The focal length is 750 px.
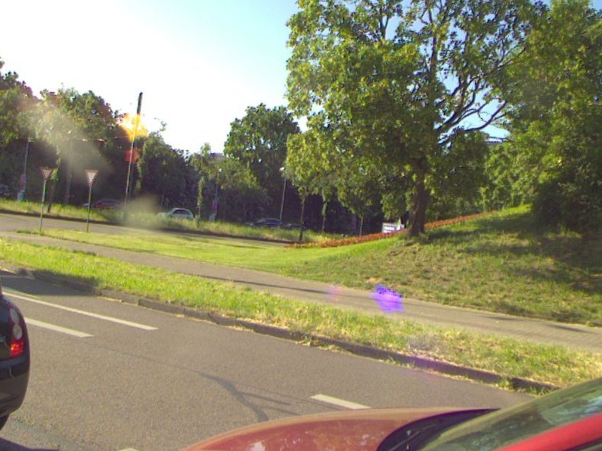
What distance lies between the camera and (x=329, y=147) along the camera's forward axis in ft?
68.6

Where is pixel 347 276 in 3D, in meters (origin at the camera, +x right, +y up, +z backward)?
(1.33, -1.44, -22.16)

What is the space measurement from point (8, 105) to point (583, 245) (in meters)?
45.4

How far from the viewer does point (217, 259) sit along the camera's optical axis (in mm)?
27612

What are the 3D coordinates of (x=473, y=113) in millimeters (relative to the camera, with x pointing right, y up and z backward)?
(5692, 3607, -25682)

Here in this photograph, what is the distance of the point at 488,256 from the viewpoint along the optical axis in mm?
21500

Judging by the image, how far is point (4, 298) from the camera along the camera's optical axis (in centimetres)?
440

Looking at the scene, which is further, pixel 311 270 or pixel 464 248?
pixel 311 270

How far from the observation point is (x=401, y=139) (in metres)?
20.1

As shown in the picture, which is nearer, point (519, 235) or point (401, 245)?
point (519, 235)

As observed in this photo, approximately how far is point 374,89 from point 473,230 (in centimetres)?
707

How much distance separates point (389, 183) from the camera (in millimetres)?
42395

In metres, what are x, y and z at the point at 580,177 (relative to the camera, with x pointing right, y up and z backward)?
(7.80, 1.32, -21.89)

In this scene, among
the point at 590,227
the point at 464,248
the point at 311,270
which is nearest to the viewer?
the point at 590,227

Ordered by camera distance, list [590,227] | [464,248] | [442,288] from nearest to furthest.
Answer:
[442,288], [590,227], [464,248]

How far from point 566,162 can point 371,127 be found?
5.79m

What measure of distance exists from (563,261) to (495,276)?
190 cm

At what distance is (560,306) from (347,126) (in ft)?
24.6

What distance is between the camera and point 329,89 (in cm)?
2351

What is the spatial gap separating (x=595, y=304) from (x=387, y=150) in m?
7.29

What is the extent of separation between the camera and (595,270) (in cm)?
1934

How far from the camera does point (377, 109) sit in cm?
1983

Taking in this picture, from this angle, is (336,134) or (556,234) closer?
(336,134)
